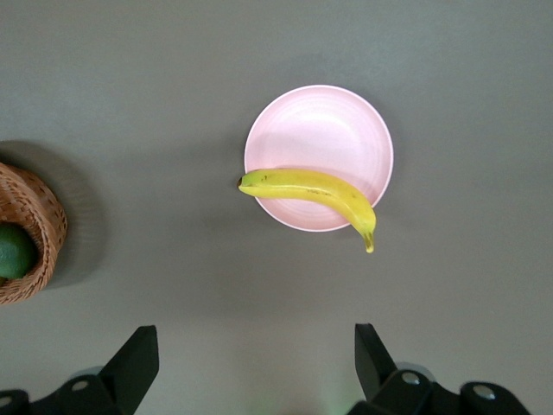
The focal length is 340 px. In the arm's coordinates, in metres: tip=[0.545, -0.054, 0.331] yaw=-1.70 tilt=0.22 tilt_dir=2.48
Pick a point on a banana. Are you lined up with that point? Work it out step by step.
Banana: pixel (325, 189)
Spot straight below the gripper: (292, 188)
Error right in the image ≈ 0.043 m
Error up in the image ≈ -0.003 m
Image right, in the arm's axes = (cos(yaw), sin(yaw)) = (cos(-1.70), sin(-1.70)) = (-0.129, -0.992)
Image up, in the arm's axes = (-sin(yaw), cos(yaw)) = (0.992, -0.129)
Move = error right × image right + error up × image up = 0.043 × (-0.129, -0.992) + (-0.003) × (0.992, -0.129) = (-0.009, -0.042) m
Target = tip + move = (0.545, -0.054) + (-0.009, -0.042) = (0.536, -0.096) m
Distance to move = √((-0.009)² + (-0.042)²) = 0.043 m
Lined up (within 0.02 m)? 0.043 ≥ 0.02, so no
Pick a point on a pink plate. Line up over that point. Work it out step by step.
Pink plate: pixel (317, 127)
Spot straight below the gripper: (292, 188)
Error right in the image ≈ 0.031 m
Error up in the image ≈ 0.075 m
Image right, in the arm's axes = (cos(yaw), sin(yaw)) = (cos(-1.70), sin(-1.70)) = (-0.129, -0.992)
Image up, in the arm's axes = (-sin(yaw), cos(yaw)) = (0.992, -0.129)
Move = error right × image right + error up × image up = 0.031 × (-0.129, -0.992) + 0.075 × (0.992, -0.129) = (0.070, -0.040) m
Target = tip + move = (0.545, -0.054) + (0.070, -0.040) = (0.615, -0.094) m
Distance to move = √(0.070² + (-0.040)²) = 0.081 m
Lined up before moving (within 0.02 m)? 0.081 ≥ 0.02, so no
